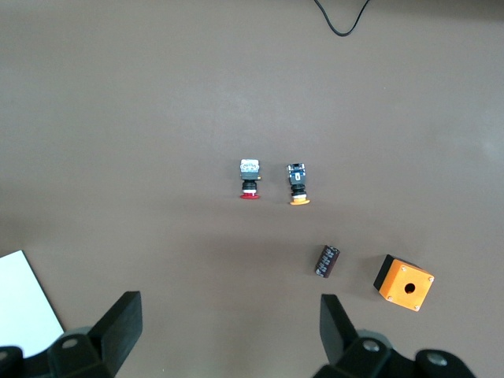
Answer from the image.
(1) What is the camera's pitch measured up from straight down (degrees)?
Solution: 7 deg
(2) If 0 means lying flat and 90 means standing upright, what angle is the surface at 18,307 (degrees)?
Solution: 88 deg
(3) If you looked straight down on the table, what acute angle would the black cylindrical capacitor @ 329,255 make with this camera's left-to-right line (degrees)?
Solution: 66 deg
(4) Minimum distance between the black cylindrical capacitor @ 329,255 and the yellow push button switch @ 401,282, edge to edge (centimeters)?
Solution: 9.8 centimetres
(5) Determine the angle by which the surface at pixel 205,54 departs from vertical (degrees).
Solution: 90 deg
